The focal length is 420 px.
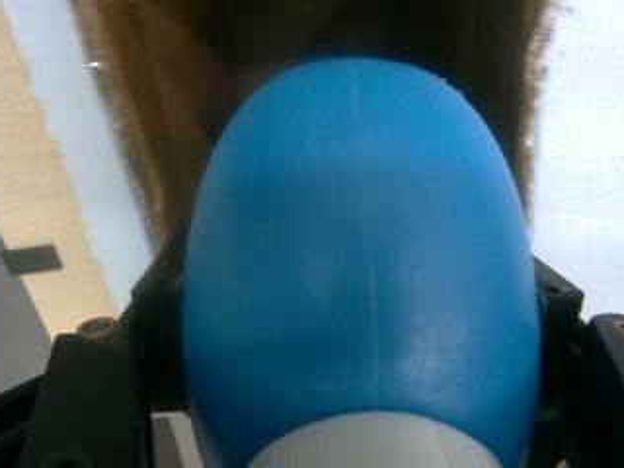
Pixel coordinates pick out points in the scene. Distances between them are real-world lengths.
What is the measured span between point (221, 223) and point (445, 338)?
4.0 centimetres

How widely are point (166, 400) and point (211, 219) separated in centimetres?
3.5

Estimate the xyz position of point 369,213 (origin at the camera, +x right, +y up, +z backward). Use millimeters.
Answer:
(9, 3, -66)

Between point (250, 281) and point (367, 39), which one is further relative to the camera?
point (367, 39)

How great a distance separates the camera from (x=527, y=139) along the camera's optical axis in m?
0.101

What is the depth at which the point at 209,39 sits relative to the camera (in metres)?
0.194

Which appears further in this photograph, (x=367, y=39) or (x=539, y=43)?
(x=367, y=39)

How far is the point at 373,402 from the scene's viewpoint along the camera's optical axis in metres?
0.059

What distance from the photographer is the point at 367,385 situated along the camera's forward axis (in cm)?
6.0

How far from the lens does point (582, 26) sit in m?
0.238

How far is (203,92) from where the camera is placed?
0.170 m

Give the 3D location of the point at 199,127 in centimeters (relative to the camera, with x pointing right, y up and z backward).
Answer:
(-4.2, 4.0, -15.8)

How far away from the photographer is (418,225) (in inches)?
2.60

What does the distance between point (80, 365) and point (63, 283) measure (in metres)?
0.307

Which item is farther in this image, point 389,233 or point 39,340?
point 39,340

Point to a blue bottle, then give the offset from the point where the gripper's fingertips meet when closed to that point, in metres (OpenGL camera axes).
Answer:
(357, 264), offset (0.002, 0.003, 0.049)

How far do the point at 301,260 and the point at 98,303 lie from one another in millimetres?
313

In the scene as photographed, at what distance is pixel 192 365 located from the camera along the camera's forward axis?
0.070 metres
